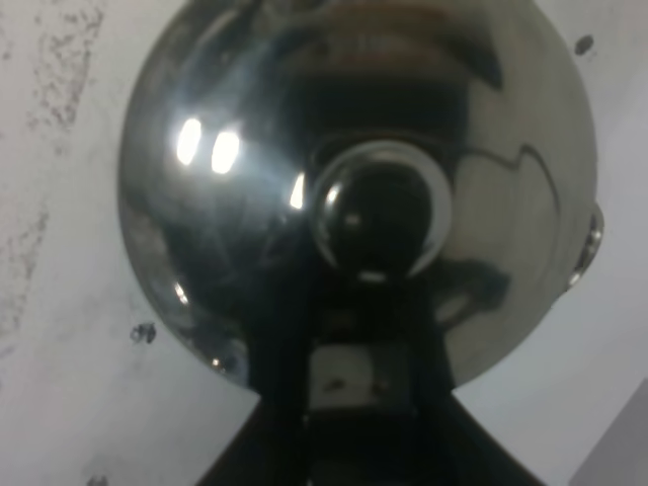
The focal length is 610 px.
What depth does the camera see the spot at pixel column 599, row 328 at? 37.1 cm.
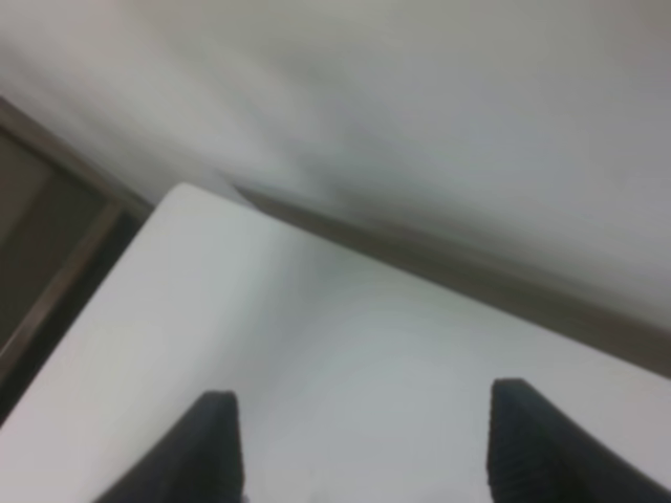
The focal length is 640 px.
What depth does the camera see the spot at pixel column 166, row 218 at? 74.5 cm.
